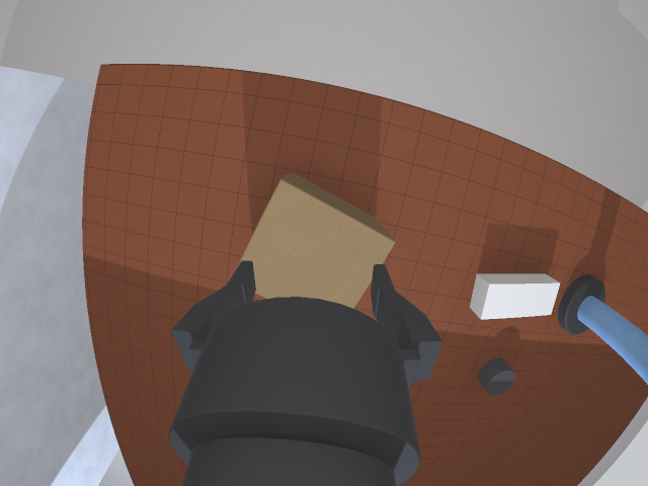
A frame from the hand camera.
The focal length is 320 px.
From the viewpoint of this photo, the cap at 496,377 is 13.7 inches away.
The camera sees pixel 501,209 at a depth of 12.5 inches.
In the depth comparison of pixel 489,240 and the box at 315,245, the closer one is the box at 315,245.
Of the two, pixel 10,279 and pixel 476,182, the one nearest the camera is pixel 476,182.
Of the pair pixel 24,211 and the block at 513,296, the one farther out is pixel 24,211.
Pixel 67,6 has a depth from the camera of 37.0 inches.
